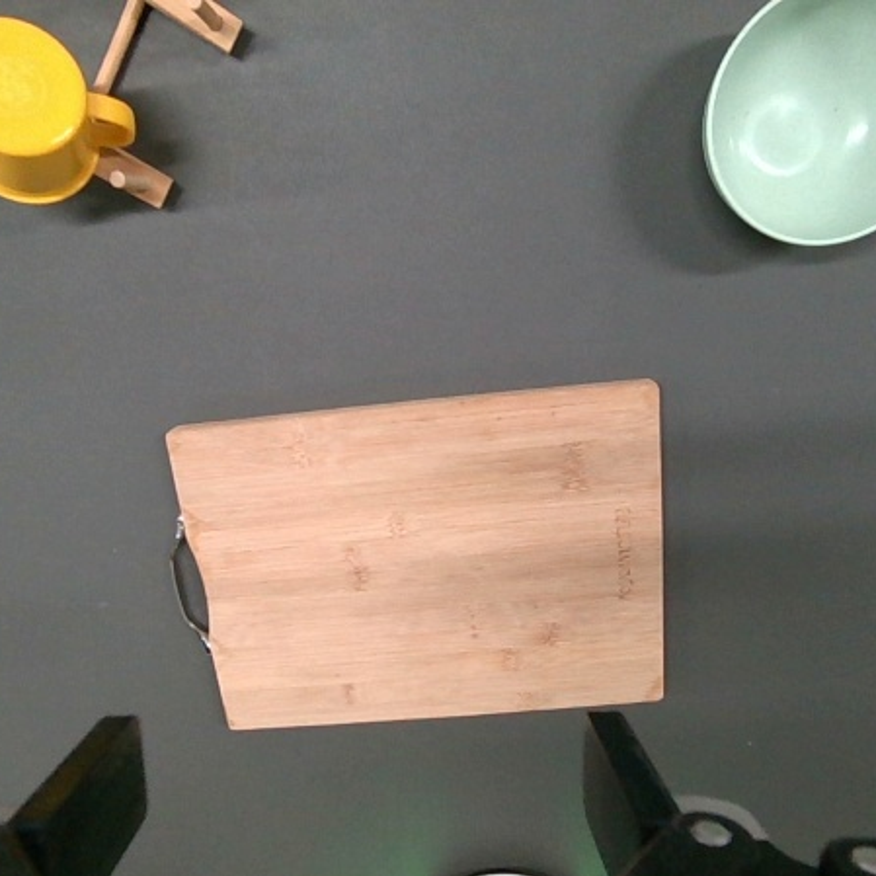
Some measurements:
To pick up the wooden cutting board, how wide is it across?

32.2 centimetres.

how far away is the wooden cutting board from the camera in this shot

53.1 centimetres.

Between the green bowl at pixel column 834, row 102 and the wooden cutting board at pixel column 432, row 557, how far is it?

37.3 centimetres.

